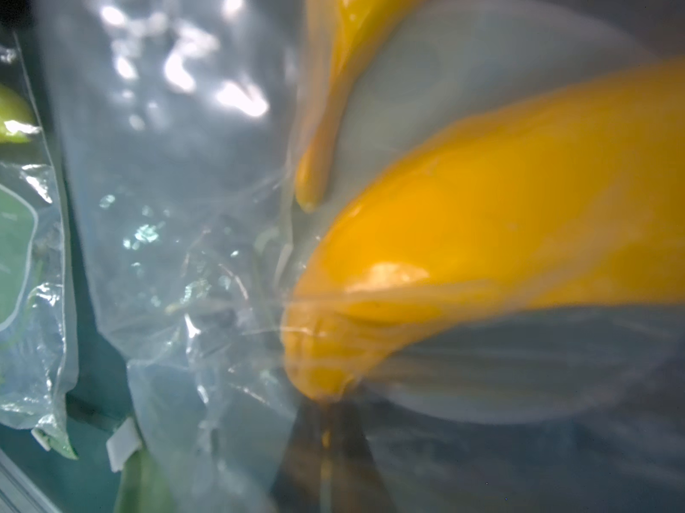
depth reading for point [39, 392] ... 0.14 m
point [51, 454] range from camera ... 0.19 m
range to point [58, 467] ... 0.19 m
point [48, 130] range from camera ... 0.12 m
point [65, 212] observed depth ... 0.13 m
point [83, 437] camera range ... 0.17 m
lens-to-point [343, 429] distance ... 0.08 m
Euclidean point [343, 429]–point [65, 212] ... 0.16 m
